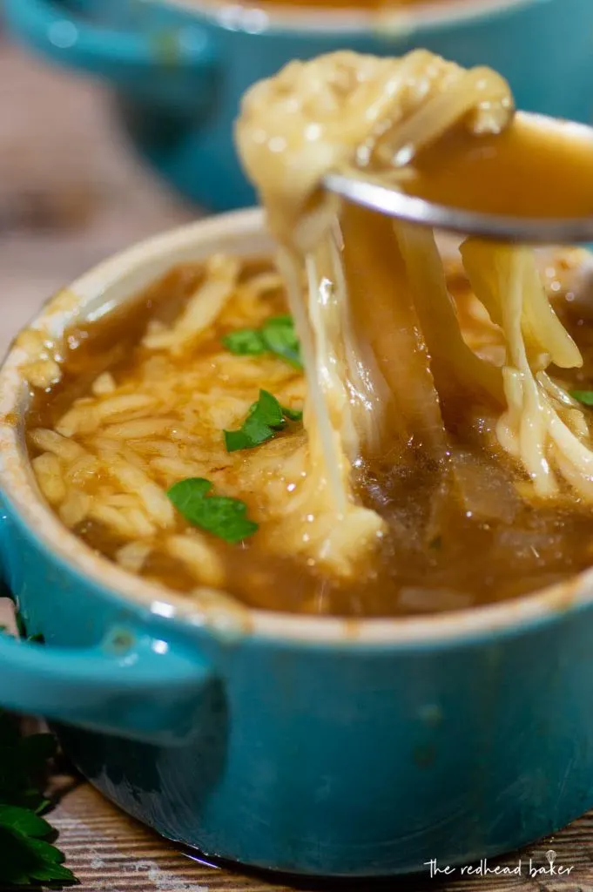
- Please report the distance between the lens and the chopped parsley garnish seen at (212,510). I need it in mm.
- 270 millimetres.
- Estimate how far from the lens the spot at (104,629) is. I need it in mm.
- 249 millimetres.
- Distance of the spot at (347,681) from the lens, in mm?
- 238 millimetres.
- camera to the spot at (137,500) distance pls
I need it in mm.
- 272 millimetres.
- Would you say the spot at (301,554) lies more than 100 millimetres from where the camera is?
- Yes.
